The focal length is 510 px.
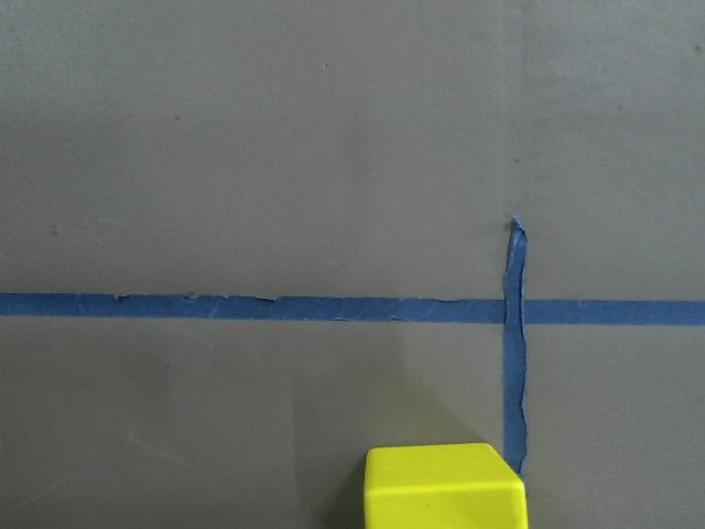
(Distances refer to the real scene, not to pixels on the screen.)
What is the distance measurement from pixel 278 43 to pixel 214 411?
0.160m

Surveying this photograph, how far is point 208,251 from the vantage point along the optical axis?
0.218 metres

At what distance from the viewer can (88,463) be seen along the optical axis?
21.4 centimetres

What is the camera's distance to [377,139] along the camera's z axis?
0.715 ft

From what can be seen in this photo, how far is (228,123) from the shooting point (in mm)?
222

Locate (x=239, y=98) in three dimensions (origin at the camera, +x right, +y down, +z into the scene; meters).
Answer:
(-0.049, -0.073, 0.222)

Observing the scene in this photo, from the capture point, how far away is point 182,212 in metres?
0.220

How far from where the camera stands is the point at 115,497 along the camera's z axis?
21.2cm

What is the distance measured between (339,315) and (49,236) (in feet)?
0.429

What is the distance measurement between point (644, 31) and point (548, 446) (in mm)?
179

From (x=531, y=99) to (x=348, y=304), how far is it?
11.6 cm

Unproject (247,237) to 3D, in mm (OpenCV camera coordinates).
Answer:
(-45, -13, 218)

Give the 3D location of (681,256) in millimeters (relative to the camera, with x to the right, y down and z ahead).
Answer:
(134, -5, 209)

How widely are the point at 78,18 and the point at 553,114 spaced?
8.39 inches

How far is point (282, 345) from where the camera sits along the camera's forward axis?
0.214m

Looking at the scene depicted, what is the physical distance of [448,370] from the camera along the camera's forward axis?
210 mm

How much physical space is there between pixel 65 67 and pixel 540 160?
0.211 metres

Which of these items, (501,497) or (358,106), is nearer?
(501,497)

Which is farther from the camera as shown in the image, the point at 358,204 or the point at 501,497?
the point at 358,204

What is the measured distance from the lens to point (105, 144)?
8.80 inches
